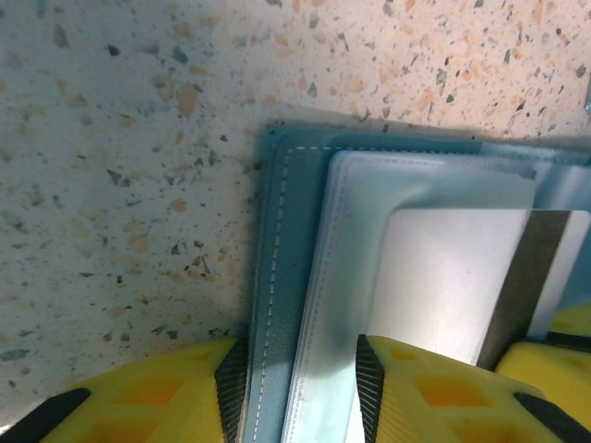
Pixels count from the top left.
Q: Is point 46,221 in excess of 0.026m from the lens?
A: yes
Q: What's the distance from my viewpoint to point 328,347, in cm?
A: 9.3cm
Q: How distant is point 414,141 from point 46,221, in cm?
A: 7.7cm
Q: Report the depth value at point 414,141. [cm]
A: 8.5cm
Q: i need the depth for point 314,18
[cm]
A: 6.7cm
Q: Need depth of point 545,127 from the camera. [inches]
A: 4.1in
